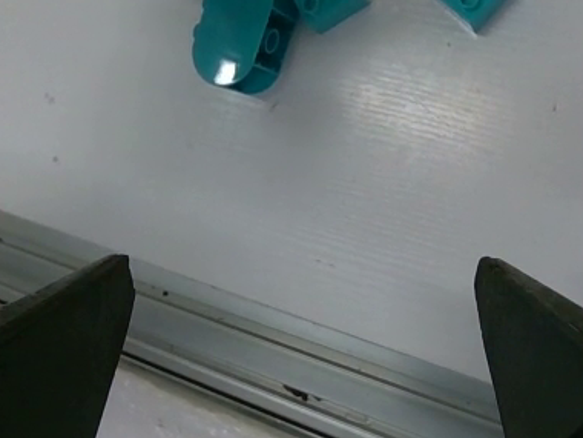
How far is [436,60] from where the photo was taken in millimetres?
293

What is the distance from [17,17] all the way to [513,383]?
1.324 feet

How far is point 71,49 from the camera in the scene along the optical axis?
0.389m

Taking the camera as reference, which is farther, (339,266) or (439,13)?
(339,266)

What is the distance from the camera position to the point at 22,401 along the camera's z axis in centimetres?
10.1

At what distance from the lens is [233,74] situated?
1.004 feet

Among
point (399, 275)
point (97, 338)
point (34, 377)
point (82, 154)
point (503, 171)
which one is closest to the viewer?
point (34, 377)

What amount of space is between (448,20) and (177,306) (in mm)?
229

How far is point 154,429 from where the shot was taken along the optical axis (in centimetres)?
36.9

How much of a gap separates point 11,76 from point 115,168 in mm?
108

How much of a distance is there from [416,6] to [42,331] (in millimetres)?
251

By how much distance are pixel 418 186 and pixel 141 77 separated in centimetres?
18.2

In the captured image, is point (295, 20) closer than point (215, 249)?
Yes

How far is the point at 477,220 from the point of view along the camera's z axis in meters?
0.289

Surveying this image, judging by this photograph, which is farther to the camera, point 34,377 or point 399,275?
point 399,275

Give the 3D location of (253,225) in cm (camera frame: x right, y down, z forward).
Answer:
(-2.1, 0.3, 34.0)

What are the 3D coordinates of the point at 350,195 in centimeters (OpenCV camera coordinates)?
(3.1, -1.2, 31.5)

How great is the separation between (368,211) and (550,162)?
3.61 inches

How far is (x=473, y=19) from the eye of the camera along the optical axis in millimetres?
268

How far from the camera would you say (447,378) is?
30.4 cm

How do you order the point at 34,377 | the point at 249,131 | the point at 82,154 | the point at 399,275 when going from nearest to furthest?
the point at 34,377 < the point at 399,275 < the point at 249,131 < the point at 82,154

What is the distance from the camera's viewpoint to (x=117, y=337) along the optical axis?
0.146m

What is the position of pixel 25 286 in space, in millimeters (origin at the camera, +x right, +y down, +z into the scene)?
(-185, 47, 432)
